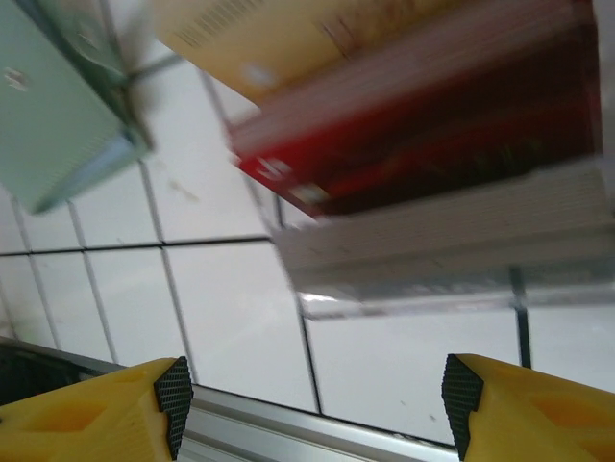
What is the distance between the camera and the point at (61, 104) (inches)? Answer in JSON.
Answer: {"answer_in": 7.5}
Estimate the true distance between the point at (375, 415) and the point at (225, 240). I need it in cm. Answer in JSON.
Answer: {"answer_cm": 11.9}
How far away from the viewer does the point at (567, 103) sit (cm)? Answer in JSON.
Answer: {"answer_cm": 8.0}
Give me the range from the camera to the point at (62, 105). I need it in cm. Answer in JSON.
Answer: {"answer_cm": 19.1}
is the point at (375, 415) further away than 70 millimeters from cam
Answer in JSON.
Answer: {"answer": true}
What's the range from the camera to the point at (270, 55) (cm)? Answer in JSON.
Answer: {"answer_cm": 10.2}
